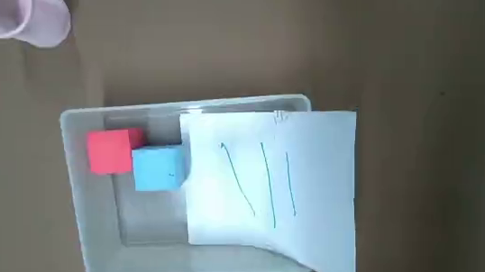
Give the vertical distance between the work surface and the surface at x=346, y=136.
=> About 16.5 centimetres.
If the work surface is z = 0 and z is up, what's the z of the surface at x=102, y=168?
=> About 6.3 centimetres.
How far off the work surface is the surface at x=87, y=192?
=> About 7.7 centimetres.
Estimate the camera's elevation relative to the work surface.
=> About 54.4 centimetres.
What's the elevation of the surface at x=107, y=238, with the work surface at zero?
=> About 4.7 centimetres.
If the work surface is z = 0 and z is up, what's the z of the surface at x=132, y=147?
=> About 5.4 centimetres.
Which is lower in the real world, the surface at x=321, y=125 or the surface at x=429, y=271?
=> The surface at x=429, y=271.
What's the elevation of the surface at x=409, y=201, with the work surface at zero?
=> About 0.0 centimetres.
